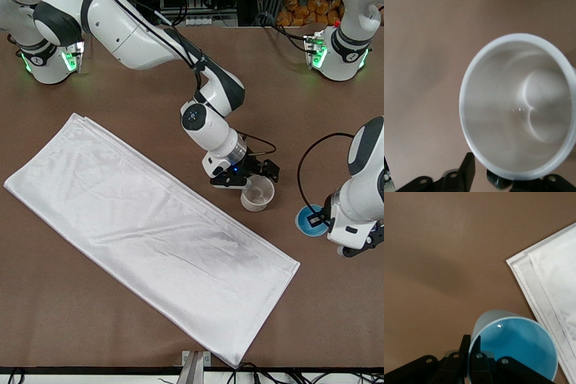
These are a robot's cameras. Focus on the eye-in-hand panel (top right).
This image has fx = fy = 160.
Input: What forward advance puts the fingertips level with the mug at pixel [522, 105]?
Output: approximately 0.022m
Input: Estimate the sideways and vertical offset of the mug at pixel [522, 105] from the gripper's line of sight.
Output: right: 0.033m, up: 0.053m
